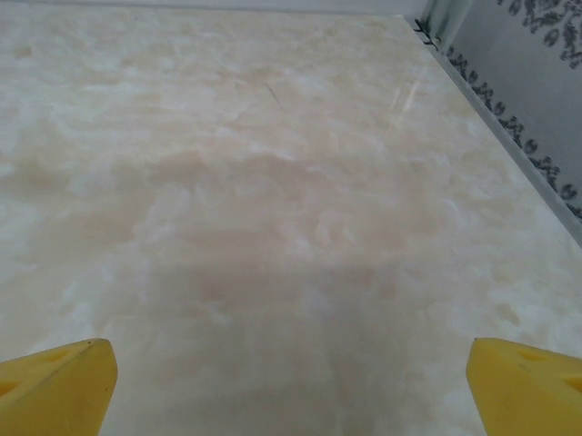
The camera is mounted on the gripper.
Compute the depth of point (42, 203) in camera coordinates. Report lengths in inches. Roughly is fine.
Point (42, 203) sits about 8 inches away.

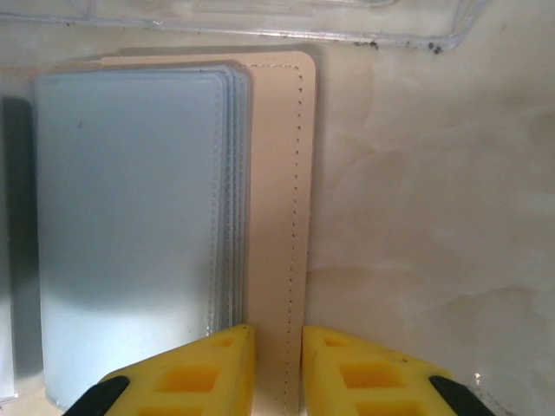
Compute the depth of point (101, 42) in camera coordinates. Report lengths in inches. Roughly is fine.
Point (101, 42) sits about 4 inches away.

